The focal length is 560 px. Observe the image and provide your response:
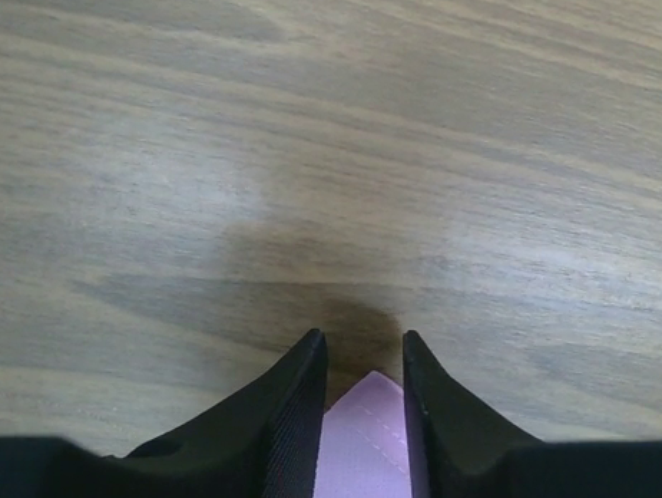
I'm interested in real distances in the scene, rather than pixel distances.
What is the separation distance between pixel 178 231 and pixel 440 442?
0.316 ft

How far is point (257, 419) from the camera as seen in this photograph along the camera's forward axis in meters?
0.088

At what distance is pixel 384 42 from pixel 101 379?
11.5 centimetres

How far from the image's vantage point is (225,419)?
0.088 metres

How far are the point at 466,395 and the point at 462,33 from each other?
0.096 metres

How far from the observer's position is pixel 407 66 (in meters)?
0.146

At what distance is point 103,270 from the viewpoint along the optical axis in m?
0.149

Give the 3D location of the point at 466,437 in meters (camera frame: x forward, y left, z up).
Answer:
(0.077, -0.019, -0.027)

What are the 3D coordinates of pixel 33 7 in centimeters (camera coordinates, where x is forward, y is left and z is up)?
(14.1, 7.0, 5.7)

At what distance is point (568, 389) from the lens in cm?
15.8

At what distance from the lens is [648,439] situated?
0.167 metres

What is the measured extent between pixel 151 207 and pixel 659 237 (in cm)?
14.1

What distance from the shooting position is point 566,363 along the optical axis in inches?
6.20

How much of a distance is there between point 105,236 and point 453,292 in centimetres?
9.2

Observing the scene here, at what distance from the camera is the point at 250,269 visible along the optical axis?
5.92 inches

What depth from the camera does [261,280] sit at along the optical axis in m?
0.151

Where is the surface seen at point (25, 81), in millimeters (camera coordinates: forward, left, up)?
(143, 73, 40)
